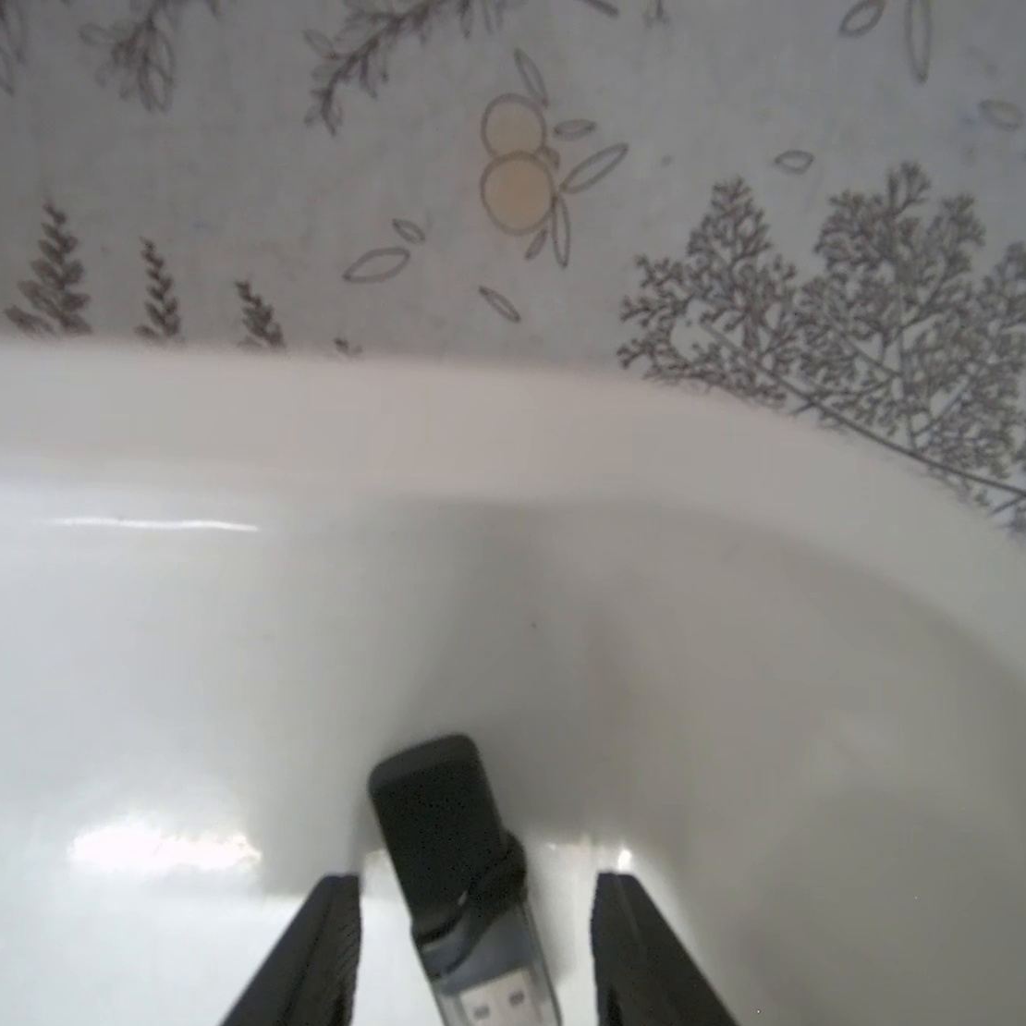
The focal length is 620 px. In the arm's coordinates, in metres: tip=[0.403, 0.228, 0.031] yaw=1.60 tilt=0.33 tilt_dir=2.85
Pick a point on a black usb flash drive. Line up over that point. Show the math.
Black usb flash drive: pixel (456, 893)
Where the gripper would land: (479, 906)
Gap right in the picture: about -0.004 m
Gap up in the picture: about 0.002 m
Picture right, in the arm's axes = (cos(yaw), sin(yaw)) = (cos(1.60), sin(1.60)) = (-0.029, 1.000)
Picture up, in the arm's axes = (-sin(yaw), cos(yaw)) = (-1.000, -0.029)
Move = gap right * picture right + gap up * picture up = -0.004 * (-0.029, 1.000) + 0.002 * (-1.000, -0.029) = (-0.002, -0.004) m
Target = tip + move = (0.403, 0.228) + (-0.002, -0.004) = (0.401, 0.224) m
Length of the move = sqrt((-0.002)^2 + (-0.004)^2) = 0.004 m
Lined up before the move (within 0.02 m)? 0.004 < 0.02, so yes
